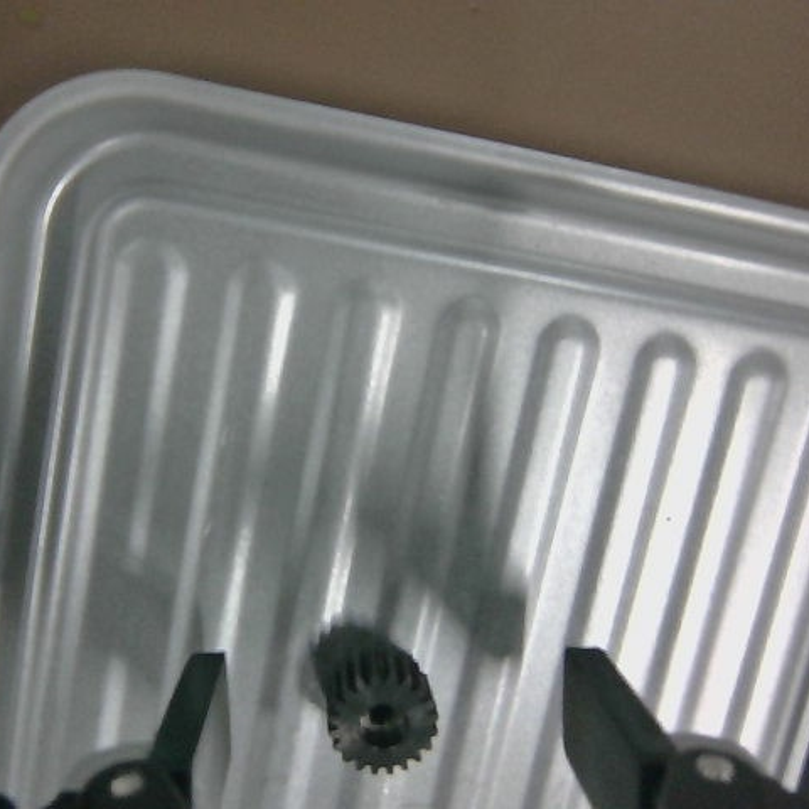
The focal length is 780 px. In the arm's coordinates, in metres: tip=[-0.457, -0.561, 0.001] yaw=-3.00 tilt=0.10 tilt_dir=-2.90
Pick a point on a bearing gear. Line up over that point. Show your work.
Bearing gear: at (375, 717)
Where the gripper would land: (393, 686)
Offset right in the image: about -0.004 m
Offset up in the image: about -0.001 m
Image right, in the arm's axes = (cos(yaw), sin(yaw)) = (cos(-3.00), sin(-3.00)) = (-0.990, -0.141)
Image up, in the arm's axes = (-sin(yaw), cos(yaw)) = (0.141, -0.990)
Move = offset right * image right + offset up * image up = -0.004 * (-0.990, -0.141) + (-0.001) * (0.141, -0.990) = (0.004, 0.002) m
Goal = tip + move = (-0.457, -0.561) + (0.004, 0.002) = (-0.453, -0.559) m
Length of the move = sqrt(0.004^2 + 0.002^2) = 0.004 m
Lined up already (within 0.02 m)? 0.004 < 0.02, so yes
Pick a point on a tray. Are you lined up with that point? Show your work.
Tray: at (29, 186)
Where the gripper would land: (393, 686)
Offset right in the image: about -0.064 m
Offset up in the image: about 0.099 m
Image right, in the arm's axes = (cos(yaw), sin(yaw)) = (cos(-3.00), sin(-3.00)) = (-0.990, -0.141)
Image up, in the arm's axes = (-sin(yaw), cos(yaw)) = (0.141, -0.990)
Move = offset right * image right + offset up * image up = -0.064 * (-0.990, -0.141) + 0.099 * (0.141, -0.990) = (0.077, -0.089) m
Goal = tip + move = (-0.457, -0.561) + (0.077, -0.089) = (-0.380, -0.650) m
Length of the move = sqrt(0.077^2 + (-0.089)^2) = 0.118 m
Lined up (within 0.02 m)? 0.118 >= 0.02, so no
